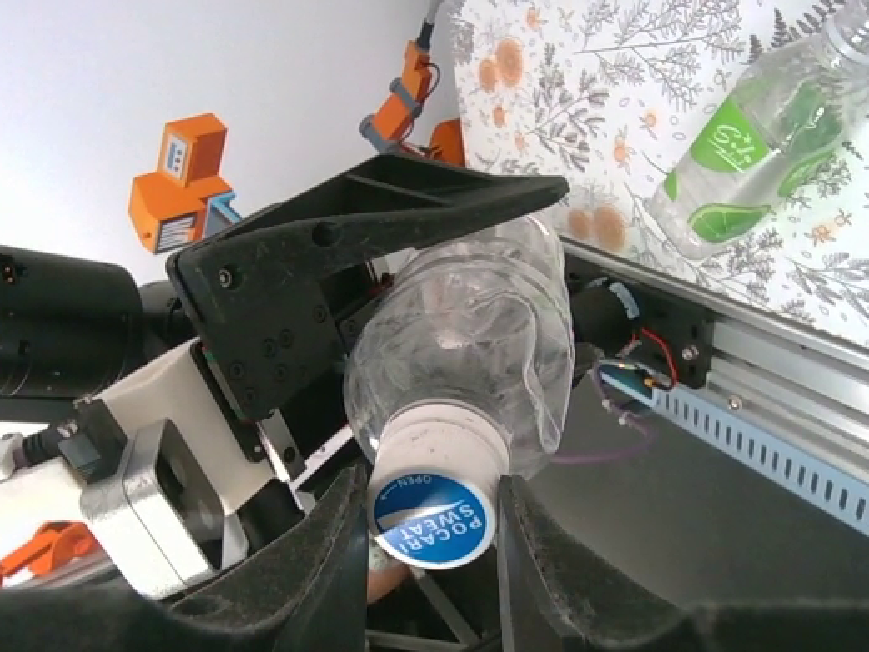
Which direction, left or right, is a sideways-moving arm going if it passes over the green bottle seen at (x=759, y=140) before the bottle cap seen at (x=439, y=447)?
left
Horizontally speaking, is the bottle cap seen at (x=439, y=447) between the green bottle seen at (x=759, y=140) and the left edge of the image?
yes
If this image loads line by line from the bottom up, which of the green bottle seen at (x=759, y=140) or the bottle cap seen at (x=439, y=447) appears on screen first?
the bottle cap
